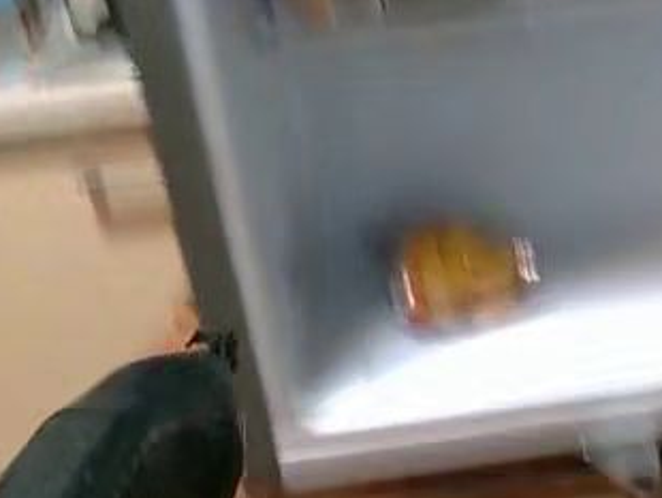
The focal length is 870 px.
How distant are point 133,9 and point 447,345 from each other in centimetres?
26.4

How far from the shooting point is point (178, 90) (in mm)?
409

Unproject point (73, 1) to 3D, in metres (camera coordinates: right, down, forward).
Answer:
(-0.333, -0.325, 1.219)

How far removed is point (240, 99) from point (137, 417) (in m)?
0.375

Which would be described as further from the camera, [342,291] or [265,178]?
[342,291]

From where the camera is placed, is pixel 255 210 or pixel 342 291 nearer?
pixel 255 210

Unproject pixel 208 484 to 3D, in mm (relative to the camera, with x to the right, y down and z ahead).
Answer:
(-12, 23, 87)

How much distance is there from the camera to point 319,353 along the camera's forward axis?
1.734 ft

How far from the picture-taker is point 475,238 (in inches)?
22.30

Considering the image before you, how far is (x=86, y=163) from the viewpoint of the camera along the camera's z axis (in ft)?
2.948

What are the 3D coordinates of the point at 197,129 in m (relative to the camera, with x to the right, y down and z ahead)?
(-0.060, -0.055, 0.417)

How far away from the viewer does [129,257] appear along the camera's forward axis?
925mm

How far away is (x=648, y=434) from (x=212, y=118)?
0.952 feet

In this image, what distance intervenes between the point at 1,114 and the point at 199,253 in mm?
526

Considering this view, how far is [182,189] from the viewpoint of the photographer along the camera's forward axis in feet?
1.402

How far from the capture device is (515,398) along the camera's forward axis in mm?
473

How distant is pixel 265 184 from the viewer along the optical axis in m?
0.480

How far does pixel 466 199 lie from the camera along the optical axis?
0.629m

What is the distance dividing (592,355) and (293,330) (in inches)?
6.94

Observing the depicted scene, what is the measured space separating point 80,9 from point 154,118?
0.900 meters
